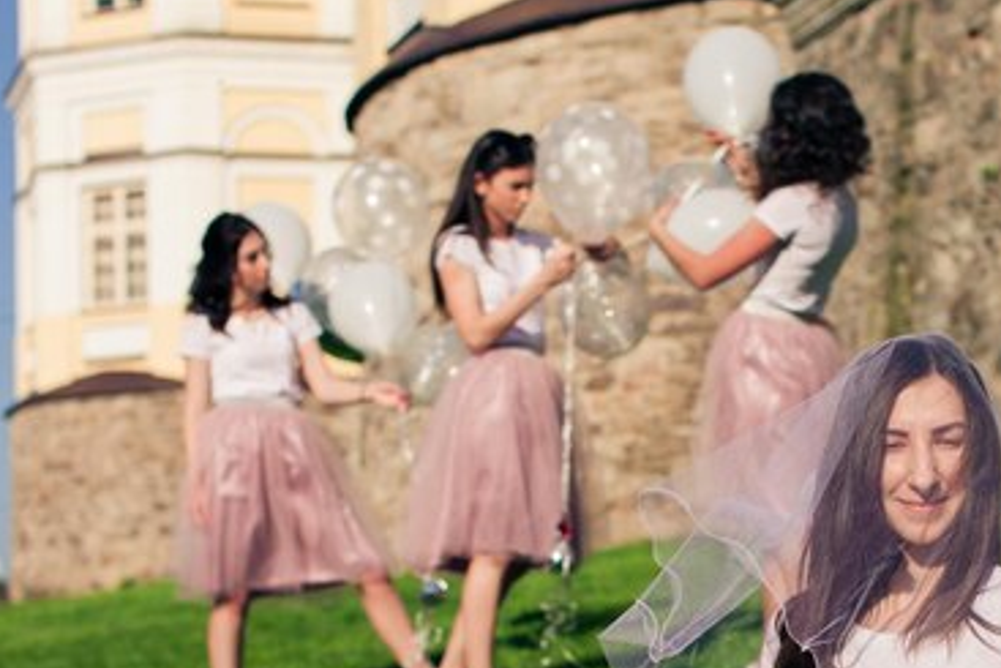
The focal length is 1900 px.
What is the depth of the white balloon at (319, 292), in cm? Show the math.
Edge pixels: (352, 249), (320, 325)
True span ~ 36.0 cm
Apparent span = sqrt((352 - 320)**2 + (325 - 249)**2) = 82 px
Distance = focal length * true span / apparent span = 1900 * 36.0 / 82 = 834.1 cm
